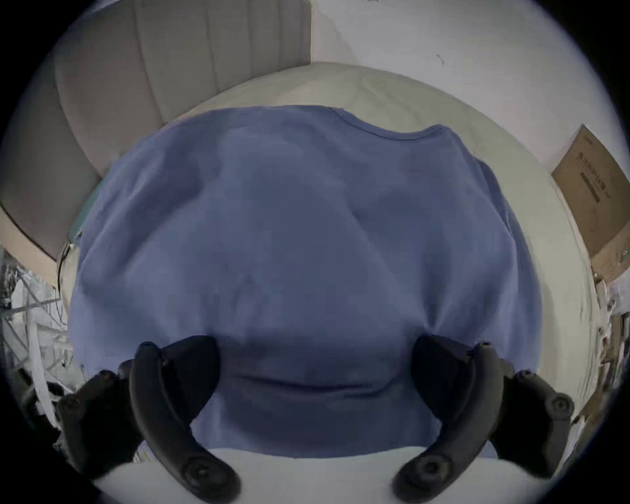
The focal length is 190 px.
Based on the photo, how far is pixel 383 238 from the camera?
109 mm

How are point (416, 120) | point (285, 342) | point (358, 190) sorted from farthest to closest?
point (416, 120)
point (358, 190)
point (285, 342)

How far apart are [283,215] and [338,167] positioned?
56 mm

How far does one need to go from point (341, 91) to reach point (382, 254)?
309mm

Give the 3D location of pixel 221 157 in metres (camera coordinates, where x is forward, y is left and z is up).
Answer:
(0.114, 0.068, 0.068)

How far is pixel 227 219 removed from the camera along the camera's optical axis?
0.355ft

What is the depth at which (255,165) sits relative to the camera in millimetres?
111

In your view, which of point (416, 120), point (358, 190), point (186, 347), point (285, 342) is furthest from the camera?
point (416, 120)

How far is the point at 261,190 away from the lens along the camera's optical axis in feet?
0.36

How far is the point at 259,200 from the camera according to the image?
108 mm

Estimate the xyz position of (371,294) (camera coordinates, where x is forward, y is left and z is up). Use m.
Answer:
(0.097, -0.031, -0.023)

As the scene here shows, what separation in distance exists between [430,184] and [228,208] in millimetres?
151

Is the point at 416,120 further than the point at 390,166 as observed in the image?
Yes

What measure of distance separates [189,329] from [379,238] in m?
0.13

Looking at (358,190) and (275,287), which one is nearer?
(275,287)

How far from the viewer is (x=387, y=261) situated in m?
0.10

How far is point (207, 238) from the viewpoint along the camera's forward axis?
105 millimetres

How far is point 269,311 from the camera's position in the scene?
0.315ft

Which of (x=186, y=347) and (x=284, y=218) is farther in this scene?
(x=284, y=218)

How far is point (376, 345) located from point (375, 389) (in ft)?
0.09

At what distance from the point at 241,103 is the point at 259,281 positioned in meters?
0.28

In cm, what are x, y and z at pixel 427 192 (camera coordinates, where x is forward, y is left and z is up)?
(12.1, -8.5, 4.5)

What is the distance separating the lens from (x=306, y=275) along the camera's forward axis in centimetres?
10.1
